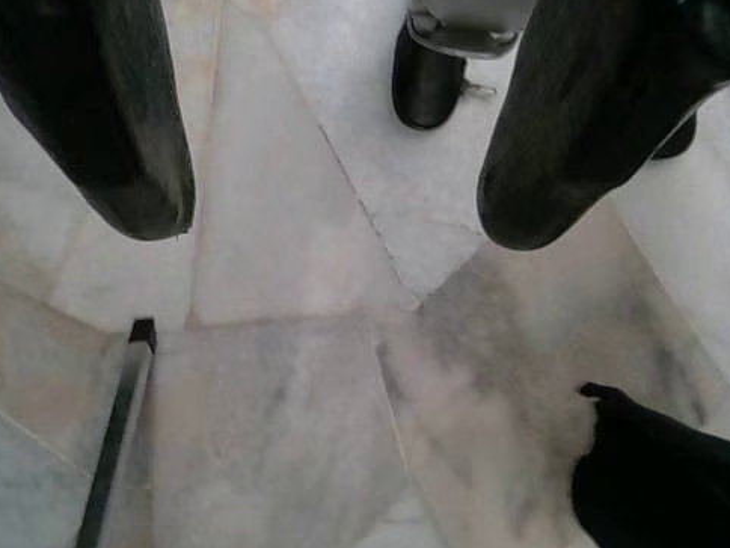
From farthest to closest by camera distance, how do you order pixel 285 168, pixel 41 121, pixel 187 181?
1. pixel 285 168
2. pixel 187 181
3. pixel 41 121

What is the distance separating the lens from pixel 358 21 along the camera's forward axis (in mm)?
612

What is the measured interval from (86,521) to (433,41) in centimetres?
41.3

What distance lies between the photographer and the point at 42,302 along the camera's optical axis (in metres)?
0.617

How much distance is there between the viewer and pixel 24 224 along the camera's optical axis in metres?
0.612

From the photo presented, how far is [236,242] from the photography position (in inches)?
24.58

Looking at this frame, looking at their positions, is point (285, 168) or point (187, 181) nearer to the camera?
point (187, 181)

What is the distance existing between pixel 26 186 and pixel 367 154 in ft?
1.172

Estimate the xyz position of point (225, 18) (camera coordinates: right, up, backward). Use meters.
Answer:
(-0.142, 0.258, -0.606)

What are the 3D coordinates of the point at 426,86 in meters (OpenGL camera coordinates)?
(0.057, 0.177, -0.579)

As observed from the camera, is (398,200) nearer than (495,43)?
No

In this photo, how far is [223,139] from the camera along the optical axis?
0.615m

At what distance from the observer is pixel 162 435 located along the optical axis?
0.633 metres

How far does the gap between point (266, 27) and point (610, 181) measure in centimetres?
59.4

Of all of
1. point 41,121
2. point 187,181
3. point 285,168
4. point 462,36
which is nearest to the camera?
point 41,121

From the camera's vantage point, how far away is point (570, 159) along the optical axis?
77mm

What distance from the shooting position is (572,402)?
2.141 feet

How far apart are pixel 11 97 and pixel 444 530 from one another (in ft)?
2.207

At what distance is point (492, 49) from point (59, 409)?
570 millimetres

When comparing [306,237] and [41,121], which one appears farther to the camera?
[306,237]

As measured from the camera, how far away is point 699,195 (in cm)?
64.6

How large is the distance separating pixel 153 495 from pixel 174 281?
0.235 m

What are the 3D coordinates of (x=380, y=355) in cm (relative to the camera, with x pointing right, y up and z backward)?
(1.6, -8.6, -64.1)
